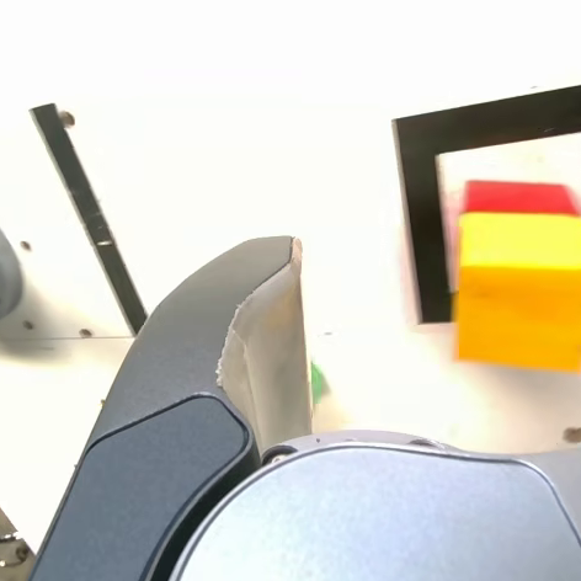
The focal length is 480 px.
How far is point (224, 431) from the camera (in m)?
0.07
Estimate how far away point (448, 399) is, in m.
0.28
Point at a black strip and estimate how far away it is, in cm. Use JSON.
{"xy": [51, 128], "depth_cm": 26.2}
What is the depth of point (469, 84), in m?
0.20
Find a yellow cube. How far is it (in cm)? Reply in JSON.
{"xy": [536, 270], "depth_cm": 14.1}
